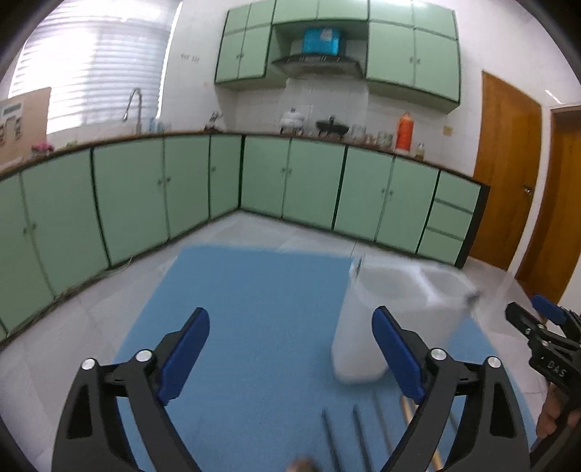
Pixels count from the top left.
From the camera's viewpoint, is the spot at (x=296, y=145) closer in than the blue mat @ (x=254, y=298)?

no

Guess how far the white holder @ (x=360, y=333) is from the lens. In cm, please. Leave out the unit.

18.0

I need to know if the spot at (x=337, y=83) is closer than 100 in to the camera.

yes

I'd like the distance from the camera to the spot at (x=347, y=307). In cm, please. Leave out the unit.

19.9

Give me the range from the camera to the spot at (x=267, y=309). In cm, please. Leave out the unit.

31.3

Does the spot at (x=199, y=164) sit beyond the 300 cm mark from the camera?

no

